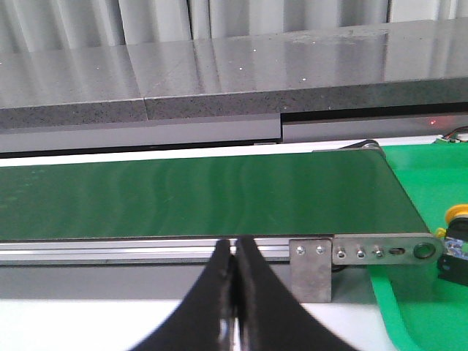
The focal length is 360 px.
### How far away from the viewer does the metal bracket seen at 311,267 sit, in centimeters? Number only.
30.0

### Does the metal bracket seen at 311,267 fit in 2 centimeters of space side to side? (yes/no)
no

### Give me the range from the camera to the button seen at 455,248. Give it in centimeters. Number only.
31.8

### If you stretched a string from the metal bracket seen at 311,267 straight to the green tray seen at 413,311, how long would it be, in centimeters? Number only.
9.1

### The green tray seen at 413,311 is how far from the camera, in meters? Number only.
0.299

